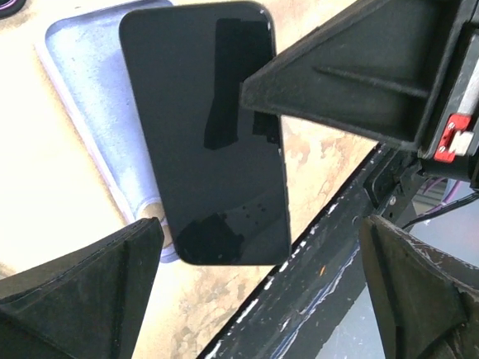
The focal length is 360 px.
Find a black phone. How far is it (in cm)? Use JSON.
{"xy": [196, 47], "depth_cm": 15.7}
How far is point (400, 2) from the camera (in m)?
0.134
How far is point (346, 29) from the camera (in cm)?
14.2
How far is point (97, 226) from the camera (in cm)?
19.9
